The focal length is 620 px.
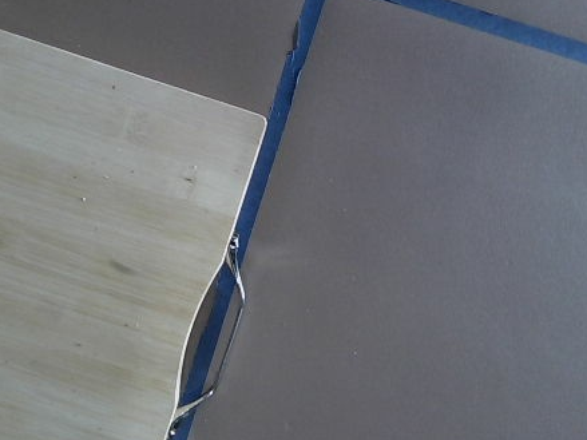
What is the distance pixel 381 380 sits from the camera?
0.35m

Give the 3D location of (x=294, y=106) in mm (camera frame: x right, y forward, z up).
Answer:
(1, 336, 62)

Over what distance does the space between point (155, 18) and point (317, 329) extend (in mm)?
192

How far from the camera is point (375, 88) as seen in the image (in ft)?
1.11

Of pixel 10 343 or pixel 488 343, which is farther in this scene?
pixel 488 343

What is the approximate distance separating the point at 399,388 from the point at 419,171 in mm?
121

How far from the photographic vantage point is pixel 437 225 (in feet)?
1.14

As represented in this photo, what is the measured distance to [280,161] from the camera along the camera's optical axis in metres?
0.34

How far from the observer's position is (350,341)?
348 mm

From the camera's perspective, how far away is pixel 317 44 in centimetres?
33.5

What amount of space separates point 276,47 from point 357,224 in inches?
4.17

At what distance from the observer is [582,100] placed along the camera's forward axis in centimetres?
34.7

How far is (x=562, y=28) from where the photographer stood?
0.34m

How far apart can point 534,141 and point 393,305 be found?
0.387 ft

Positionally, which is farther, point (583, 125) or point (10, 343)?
point (583, 125)

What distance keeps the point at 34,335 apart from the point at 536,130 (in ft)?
0.96

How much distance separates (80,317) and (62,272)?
26 mm

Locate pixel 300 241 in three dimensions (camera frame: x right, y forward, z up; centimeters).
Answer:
(0.4, 34.2, -1.2)

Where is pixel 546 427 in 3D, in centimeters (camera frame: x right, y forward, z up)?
(14.2, 35.9, -11.7)

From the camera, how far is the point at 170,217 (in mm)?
326

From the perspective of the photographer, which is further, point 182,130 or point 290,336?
point 290,336
